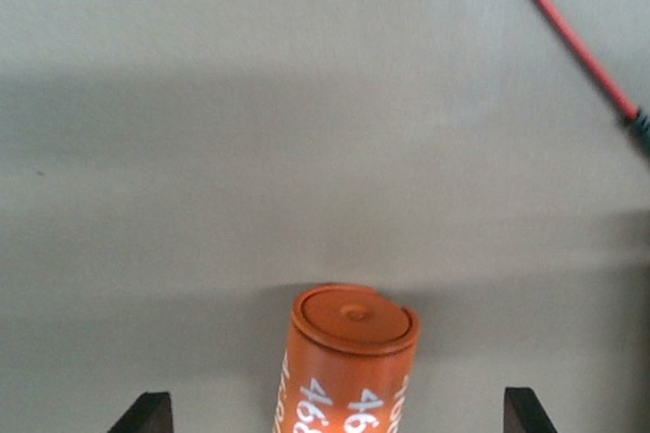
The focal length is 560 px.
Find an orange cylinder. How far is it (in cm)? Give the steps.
Pixel: (340, 409)
Edges: (278, 399), (399, 422)
Size in pixels = √((399 − 278)² + (422 − 399)²) = 123 px
Real size ≈ 4.3 cm
Distance = focal length × real size ÷ size in pixels = 560 × 4.3 ÷ 123 = 19.6 cm
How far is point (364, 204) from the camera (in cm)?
20.7
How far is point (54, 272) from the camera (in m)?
0.205
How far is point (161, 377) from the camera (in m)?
0.221
